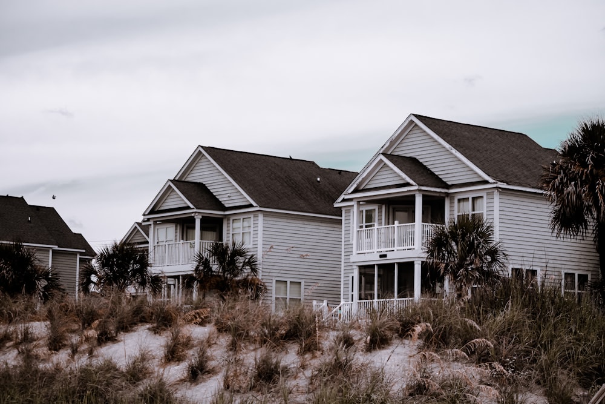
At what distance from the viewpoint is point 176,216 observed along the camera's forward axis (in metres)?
46.2

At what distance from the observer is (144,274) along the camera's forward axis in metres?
42.2

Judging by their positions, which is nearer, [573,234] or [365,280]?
[573,234]

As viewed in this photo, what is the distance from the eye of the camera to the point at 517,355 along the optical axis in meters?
17.4

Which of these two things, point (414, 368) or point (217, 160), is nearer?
point (414, 368)

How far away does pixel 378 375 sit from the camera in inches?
646

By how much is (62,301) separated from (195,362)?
6.47m

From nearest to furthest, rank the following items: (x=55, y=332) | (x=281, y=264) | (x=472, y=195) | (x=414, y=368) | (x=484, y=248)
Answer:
(x=414, y=368), (x=55, y=332), (x=484, y=248), (x=472, y=195), (x=281, y=264)

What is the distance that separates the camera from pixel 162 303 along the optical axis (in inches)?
866

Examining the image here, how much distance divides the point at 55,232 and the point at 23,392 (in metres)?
41.9

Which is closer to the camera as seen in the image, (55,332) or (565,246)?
(55,332)

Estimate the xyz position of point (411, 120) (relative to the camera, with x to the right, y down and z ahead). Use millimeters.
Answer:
(4549, -3402, 40094)

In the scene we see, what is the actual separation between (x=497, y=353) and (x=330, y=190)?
1282 inches

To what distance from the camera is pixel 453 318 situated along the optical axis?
18.3 meters

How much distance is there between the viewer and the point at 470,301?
19.6 m

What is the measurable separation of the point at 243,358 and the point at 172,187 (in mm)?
29008

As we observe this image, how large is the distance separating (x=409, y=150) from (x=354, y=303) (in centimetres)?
950

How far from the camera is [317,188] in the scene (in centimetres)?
4912

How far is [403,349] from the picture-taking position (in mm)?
18312

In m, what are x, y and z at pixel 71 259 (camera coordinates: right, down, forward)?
(-14.00, 3.49, 58.38)

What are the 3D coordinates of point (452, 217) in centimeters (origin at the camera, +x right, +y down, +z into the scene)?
(591, 59, 3781)

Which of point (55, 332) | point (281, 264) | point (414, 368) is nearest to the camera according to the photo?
point (414, 368)

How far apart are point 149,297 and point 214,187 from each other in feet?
79.8
